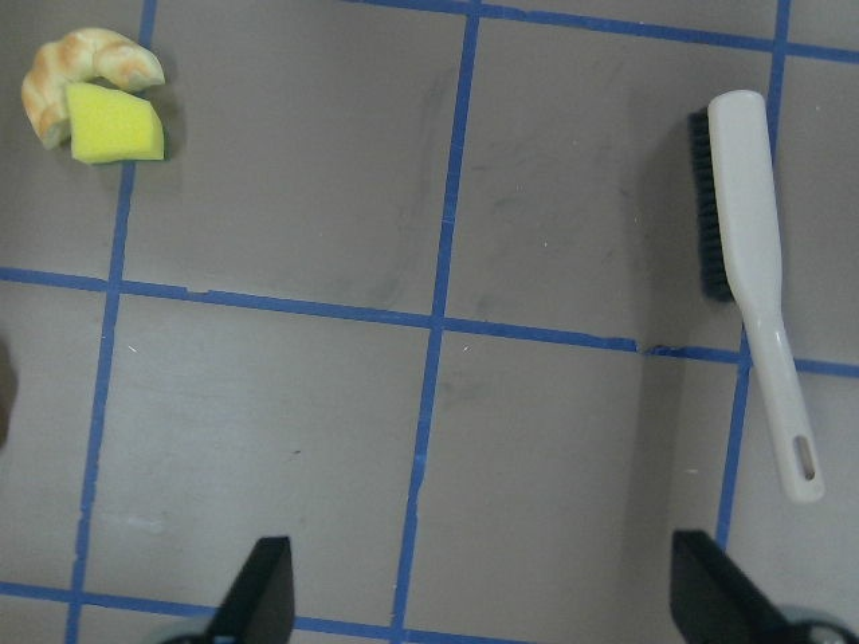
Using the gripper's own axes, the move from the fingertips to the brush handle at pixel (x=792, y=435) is 23cm right, 4cm down and 25cm forward.
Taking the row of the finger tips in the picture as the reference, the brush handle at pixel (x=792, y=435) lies above it.
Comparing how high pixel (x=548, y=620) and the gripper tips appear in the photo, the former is lower.
